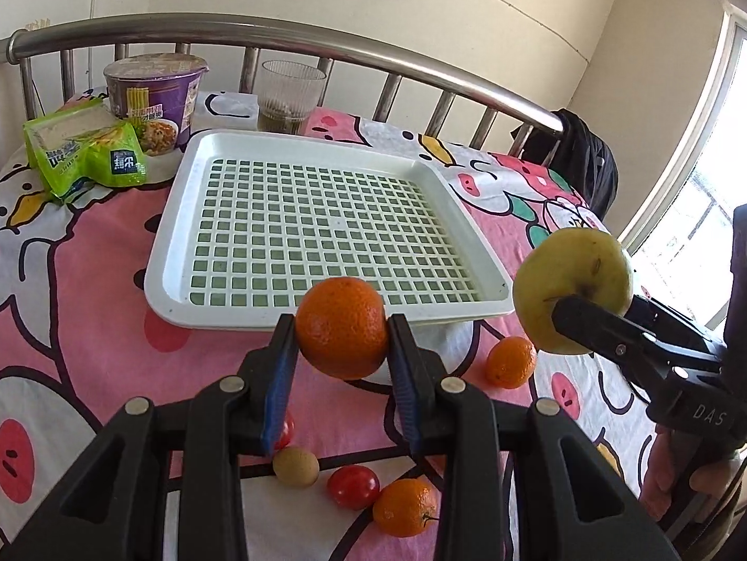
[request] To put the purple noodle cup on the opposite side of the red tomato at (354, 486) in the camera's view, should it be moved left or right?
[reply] right
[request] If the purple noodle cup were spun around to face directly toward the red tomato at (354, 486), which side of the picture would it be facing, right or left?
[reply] right
